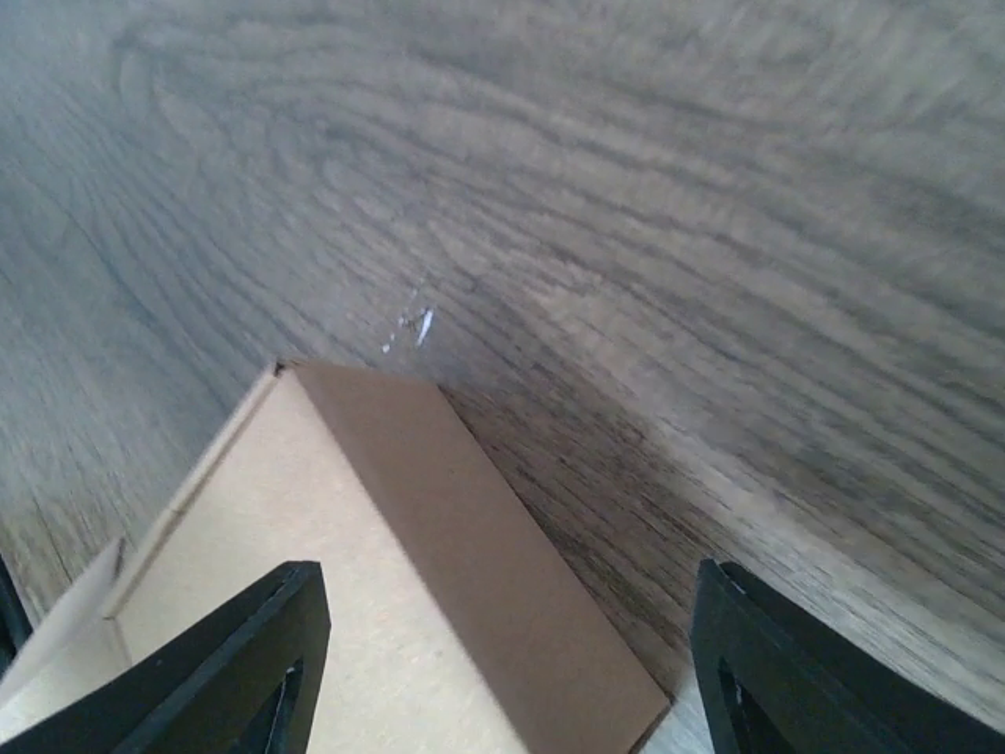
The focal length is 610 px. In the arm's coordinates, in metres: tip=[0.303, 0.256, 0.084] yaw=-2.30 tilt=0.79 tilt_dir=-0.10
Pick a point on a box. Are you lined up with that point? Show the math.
Box: at (468, 644)
Where the gripper would land if lowered vertically: (650, 555)
Offset right in the image: about -0.015 m
Offset up in the image: about -0.011 m
Image right, in the arm's axes = (cos(yaw), sin(yaw)) = (cos(-2.30), sin(-2.30)) = (-0.666, -0.746)
Image up, in the arm's axes = (-sin(yaw), cos(yaw)) = (0.746, -0.666)
Move = offset right * image right + offset up * image up = -0.015 * (-0.666, -0.746) + (-0.011) * (0.746, -0.666) = (0.002, 0.019) m
Target = tip + move = (0.303, 0.256) + (0.002, 0.019) = (0.305, 0.275) m
Length of the move = sqrt(0.002^2 + 0.019^2) = 0.019 m
Lined up (within 0.02 m)? 0.019 < 0.02, so yes
